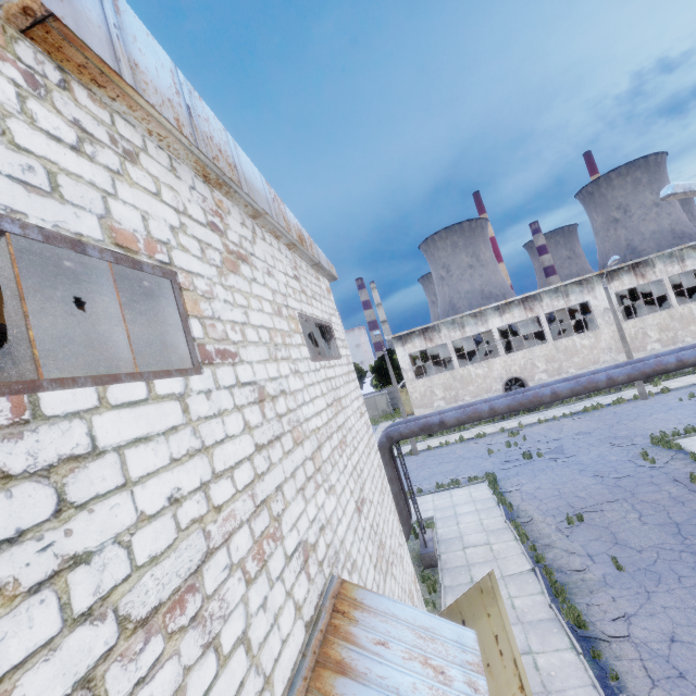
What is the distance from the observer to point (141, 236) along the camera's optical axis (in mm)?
3082

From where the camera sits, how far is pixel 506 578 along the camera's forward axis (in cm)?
1153

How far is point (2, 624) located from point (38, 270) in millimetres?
6944

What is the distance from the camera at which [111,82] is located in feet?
9.86

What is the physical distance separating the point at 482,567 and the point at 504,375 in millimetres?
21427

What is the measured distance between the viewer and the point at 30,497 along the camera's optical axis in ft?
5.60

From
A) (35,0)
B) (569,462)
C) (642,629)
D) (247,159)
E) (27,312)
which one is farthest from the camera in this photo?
(569,462)

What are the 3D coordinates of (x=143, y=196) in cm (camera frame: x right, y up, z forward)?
(-193, 143, 327)

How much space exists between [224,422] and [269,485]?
0.99 metres

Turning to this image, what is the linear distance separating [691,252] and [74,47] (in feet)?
131

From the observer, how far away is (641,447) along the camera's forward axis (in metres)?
17.9

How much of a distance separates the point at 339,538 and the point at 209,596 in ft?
10.6

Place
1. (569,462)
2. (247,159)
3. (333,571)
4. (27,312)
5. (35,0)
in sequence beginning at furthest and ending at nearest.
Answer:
(569,462), (27,312), (247,159), (333,571), (35,0)

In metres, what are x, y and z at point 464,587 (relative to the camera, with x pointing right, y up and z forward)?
(3.91, -8.03, 11.65)

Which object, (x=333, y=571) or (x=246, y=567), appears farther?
(x=333, y=571)

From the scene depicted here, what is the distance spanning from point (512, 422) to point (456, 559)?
61.5 ft

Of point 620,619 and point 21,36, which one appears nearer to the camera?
point 21,36

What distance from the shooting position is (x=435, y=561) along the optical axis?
13156 millimetres

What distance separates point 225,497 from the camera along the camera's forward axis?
10.2ft

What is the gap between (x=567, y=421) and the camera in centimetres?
2538

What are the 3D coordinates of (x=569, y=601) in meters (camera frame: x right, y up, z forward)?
(6.02, -6.91, 9.47)

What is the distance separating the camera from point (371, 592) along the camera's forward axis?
466 centimetres
